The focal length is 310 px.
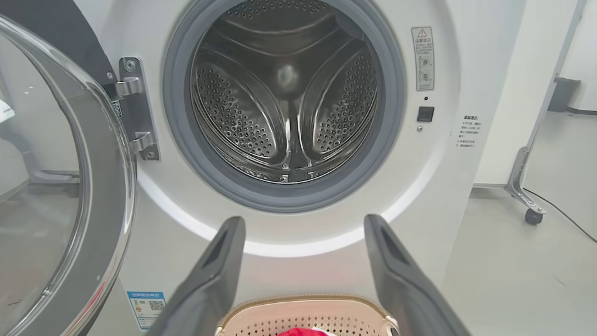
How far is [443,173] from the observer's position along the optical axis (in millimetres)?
456

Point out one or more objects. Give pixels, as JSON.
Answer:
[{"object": "steel drum", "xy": [286, 88]}]

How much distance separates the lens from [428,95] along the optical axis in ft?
1.376

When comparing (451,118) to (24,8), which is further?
(451,118)

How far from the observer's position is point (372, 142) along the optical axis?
0.444m

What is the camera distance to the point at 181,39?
39.0 centimetres

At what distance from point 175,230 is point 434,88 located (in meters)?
0.429

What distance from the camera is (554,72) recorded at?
1.004 m

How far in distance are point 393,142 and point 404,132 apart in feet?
0.066

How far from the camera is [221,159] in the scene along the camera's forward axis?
467 millimetres

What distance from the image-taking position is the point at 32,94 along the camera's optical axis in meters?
0.266

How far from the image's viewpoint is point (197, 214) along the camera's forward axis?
1.574 feet

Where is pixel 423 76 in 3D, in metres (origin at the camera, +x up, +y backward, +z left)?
(0.120, -0.410, -0.165)

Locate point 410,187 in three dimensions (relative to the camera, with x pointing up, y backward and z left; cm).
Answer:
(-3.0, -46.4, -17.1)

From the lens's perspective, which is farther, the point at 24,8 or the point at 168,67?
the point at 168,67

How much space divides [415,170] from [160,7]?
15.66 inches

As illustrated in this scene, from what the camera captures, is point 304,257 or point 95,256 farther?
point 304,257

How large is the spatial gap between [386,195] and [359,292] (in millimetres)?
211
